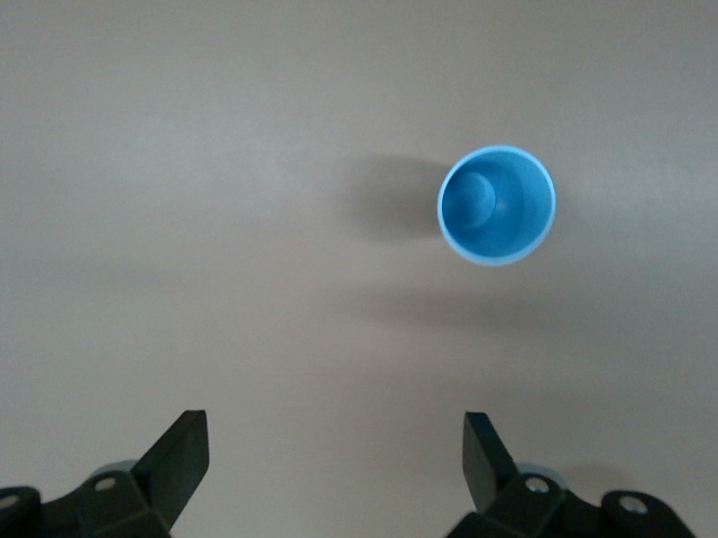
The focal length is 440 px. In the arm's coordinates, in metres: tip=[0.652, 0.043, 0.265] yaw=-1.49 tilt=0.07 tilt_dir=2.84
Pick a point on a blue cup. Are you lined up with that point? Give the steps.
Blue cup: pixel (497, 195)
Going straight down, the gripper lands at: (359, 296)
Gap right in the picture ≈ 0.128 m
Gap up in the picture ≈ 0.095 m
Picture right, in the arm's axes = (cos(yaw), sin(yaw)) = (cos(-1.49), sin(-1.49)) = (0.081, -0.997)
Picture up, in the arm's axes = (-sin(yaw), cos(yaw)) = (0.997, 0.081)
Move = gap right * picture right + gap up * picture up = 0.128 * (0.081, -0.997) + 0.095 * (0.997, 0.081) = (0.105, -0.120) m
Goal = tip + move = (0.652, 0.043) + (0.105, -0.120) = (0.757, -0.077) m
Distance to move = sqrt(0.105^2 + (-0.120)^2) = 0.159 m
Lined up (within 0.02 m)? 0.159 >= 0.02, so no
